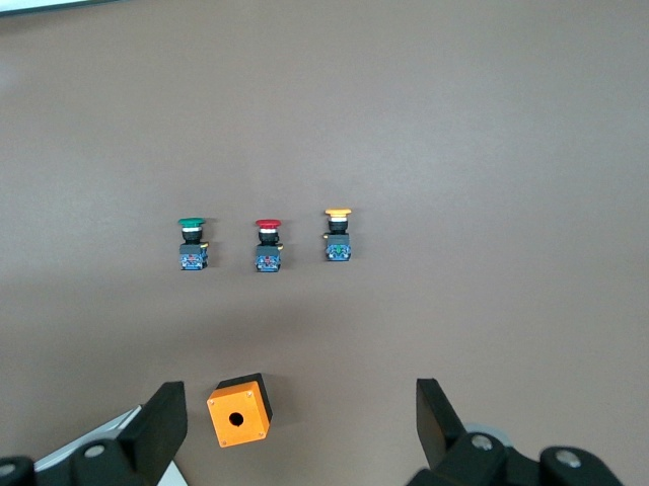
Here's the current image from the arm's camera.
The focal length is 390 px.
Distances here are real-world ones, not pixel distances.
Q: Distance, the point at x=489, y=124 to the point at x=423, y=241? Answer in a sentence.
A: The 3D distance between the point at x=489, y=124 and the point at x=423, y=241 comes to 20.0 centimetres.
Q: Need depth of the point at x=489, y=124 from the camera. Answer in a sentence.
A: The camera sees the point at x=489, y=124 at a depth of 58.1 centimetres.
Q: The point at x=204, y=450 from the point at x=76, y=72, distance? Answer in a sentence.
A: The direct distance between the point at x=204, y=450 and the point at x=76, y=72 works out to 63.6 centimetres.
